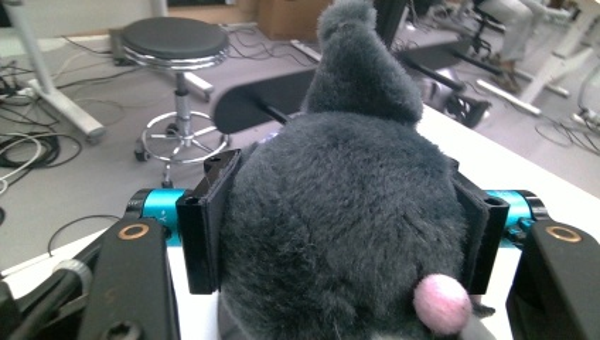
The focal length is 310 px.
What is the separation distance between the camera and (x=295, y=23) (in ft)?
8.006

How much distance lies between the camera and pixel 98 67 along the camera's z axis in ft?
5.379

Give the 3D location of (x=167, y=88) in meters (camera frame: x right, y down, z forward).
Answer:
(-0.698, -0.430, 1.613)

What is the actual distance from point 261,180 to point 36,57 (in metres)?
1.594

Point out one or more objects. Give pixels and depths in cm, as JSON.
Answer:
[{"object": "grey plush toy", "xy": [347, 234], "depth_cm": 7.0}]

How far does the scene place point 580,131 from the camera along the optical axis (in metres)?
2.226

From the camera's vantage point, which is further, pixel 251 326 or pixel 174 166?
pixel 174 166

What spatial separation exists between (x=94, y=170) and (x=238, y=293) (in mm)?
1283

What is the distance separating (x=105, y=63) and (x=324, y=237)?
2.036 m

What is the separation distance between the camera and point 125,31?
87.4 cm

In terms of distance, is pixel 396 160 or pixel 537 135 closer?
pixel 396 160

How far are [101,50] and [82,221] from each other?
1.276 metres

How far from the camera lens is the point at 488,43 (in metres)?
3.265

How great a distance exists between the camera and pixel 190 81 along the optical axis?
62.65 inches

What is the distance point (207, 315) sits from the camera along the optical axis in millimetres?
244

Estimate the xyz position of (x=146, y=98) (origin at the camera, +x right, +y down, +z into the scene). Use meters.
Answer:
(-0.758, -0.354, 1.508)

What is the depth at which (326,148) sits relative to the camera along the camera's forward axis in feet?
0.257
